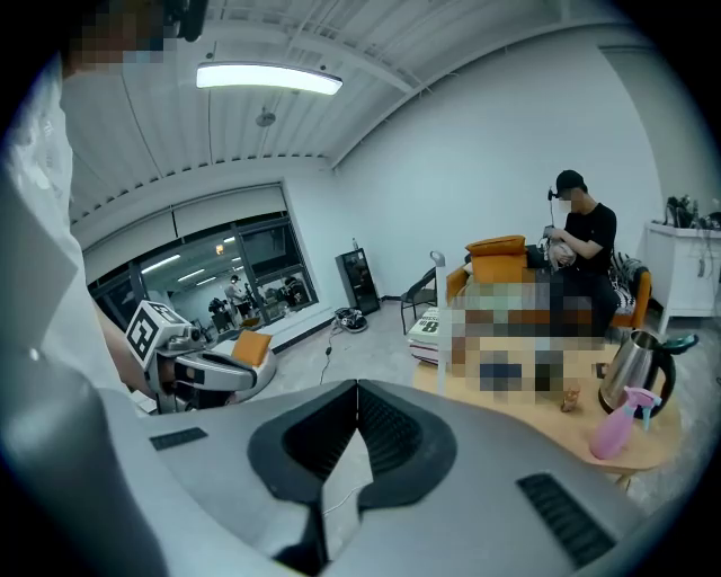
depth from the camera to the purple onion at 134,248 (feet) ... Purple onion not visible
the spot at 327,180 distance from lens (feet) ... 8.8
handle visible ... Y
